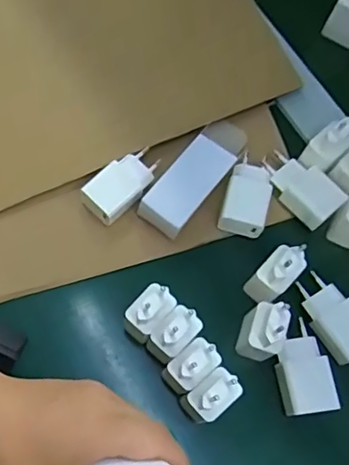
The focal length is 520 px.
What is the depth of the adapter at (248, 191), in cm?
48.0
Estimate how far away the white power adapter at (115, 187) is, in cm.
48.0
